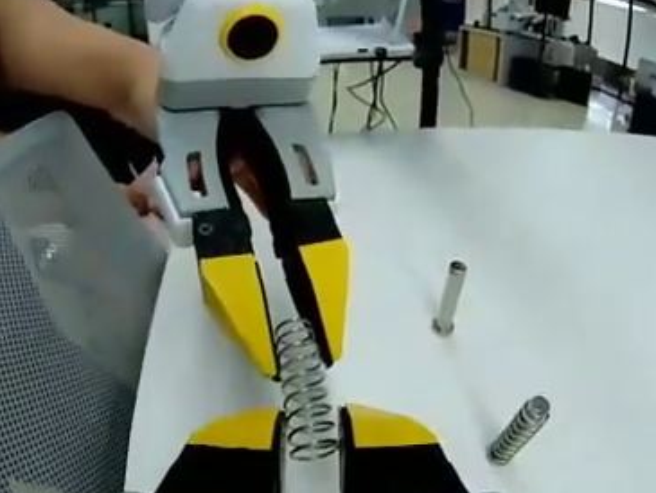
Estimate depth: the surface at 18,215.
0.195 m
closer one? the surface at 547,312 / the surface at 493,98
the surface at 547,312
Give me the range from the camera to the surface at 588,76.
3.780 m
